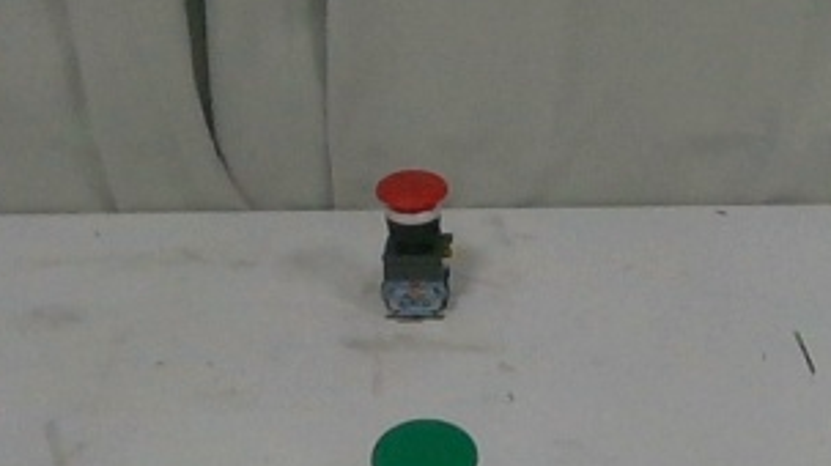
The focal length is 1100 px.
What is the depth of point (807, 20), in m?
0.619
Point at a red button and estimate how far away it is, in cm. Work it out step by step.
Location: (410, 193)
Endpoints: (377, 191), (448, 191)
Size in pixels = 448 − 377 = 71 px
Physical size ≈ 3.7 cm
Depth = focal length × physical size / size in pixels = 1100 × 3.7 / 71 = 57.3 cm
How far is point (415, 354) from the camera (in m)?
0.570
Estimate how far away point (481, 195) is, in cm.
69.6
